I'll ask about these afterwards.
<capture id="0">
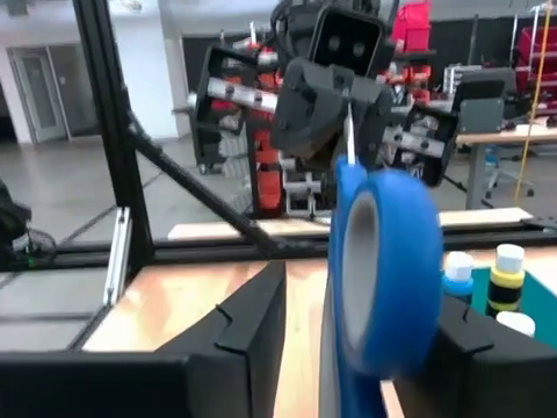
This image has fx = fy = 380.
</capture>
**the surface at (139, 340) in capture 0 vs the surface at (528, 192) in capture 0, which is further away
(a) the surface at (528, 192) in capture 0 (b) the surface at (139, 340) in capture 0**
(a)

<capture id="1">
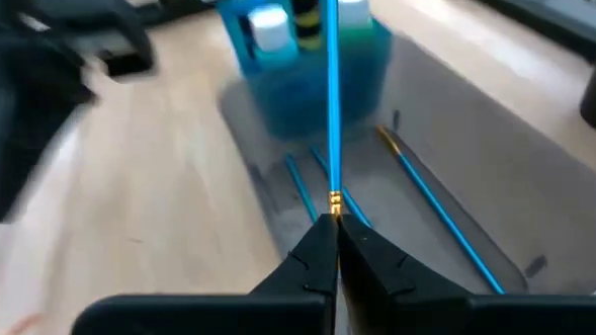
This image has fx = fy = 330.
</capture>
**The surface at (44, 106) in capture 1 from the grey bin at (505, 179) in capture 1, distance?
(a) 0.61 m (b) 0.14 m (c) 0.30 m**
(c)

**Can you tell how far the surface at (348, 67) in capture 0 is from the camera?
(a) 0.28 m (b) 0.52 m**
(a)

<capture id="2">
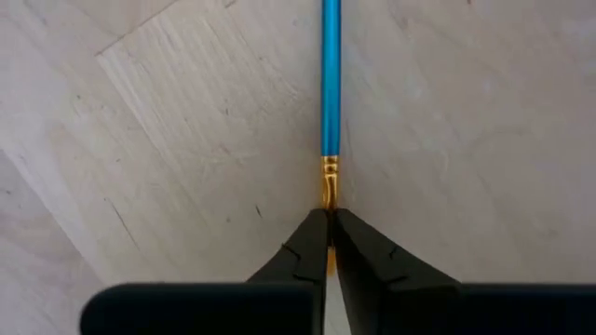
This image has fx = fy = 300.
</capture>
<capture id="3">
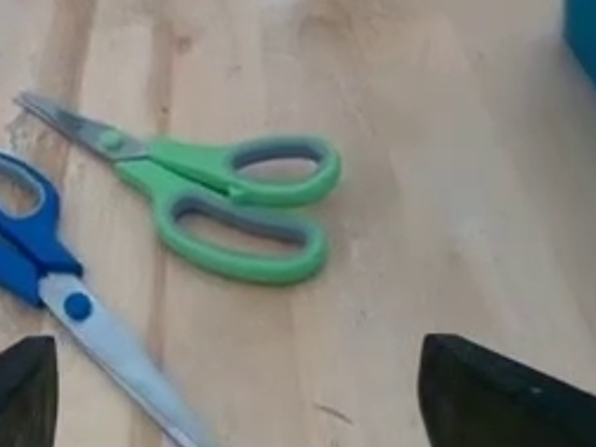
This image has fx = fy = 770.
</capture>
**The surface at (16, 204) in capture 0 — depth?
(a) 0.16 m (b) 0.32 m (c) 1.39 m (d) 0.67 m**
(d)

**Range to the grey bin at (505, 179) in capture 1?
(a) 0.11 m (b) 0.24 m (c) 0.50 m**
(b)

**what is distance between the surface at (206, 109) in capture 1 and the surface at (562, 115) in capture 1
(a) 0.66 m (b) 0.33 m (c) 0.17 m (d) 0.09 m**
(b)

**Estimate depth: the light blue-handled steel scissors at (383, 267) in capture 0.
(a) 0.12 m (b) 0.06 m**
(b)

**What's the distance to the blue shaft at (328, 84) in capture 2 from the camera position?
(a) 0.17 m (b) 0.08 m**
(b)

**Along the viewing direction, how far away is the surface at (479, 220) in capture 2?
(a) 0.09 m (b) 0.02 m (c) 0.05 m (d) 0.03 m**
(a)

